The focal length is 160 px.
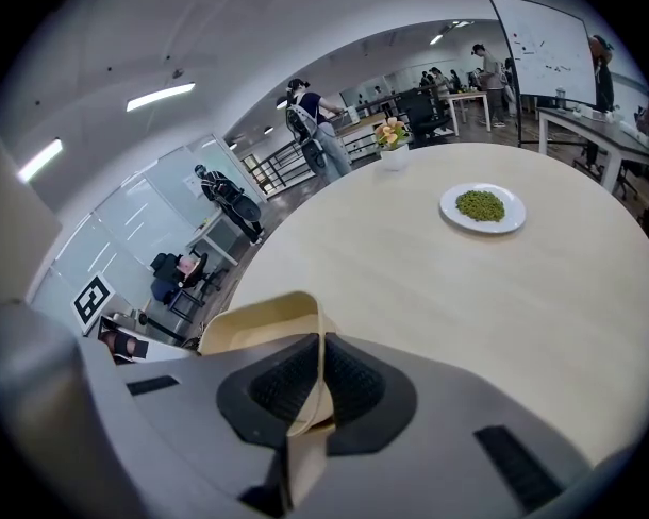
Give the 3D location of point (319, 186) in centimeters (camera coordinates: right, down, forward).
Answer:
(-9.9, -149.3, 311.4)

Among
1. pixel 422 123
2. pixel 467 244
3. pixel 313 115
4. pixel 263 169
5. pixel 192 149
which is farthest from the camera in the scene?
pixel 263 169

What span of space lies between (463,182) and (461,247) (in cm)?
20.6

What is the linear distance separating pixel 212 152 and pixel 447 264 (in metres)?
5.21

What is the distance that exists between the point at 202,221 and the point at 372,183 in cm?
380.6

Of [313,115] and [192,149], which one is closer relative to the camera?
[313,115]

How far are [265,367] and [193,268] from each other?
9.802ft

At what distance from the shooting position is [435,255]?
0.21 metres

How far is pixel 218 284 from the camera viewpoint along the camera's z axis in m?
2.56

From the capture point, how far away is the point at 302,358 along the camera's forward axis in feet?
0.29

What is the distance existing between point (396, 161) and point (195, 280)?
9.890ft

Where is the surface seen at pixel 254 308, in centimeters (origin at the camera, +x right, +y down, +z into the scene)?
(-7.3, 5.2, 15.8)

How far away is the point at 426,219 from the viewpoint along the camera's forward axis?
0.851 feet

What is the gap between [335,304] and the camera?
0.780 feet

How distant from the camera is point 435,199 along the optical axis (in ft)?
0.92

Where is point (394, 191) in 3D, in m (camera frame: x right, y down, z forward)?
(0.176, -0.171, 0.368)

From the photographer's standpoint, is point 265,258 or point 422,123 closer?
point 265,258

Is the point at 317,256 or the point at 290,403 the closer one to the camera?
the point at 290,403

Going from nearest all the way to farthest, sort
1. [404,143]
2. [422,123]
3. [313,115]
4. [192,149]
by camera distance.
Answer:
[404,143], [313,115], [422,123], [192,149]

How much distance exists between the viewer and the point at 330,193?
0.55 meters

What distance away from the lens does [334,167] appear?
1.99 metres

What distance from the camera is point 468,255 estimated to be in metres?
0.18

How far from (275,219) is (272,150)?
8.963ft
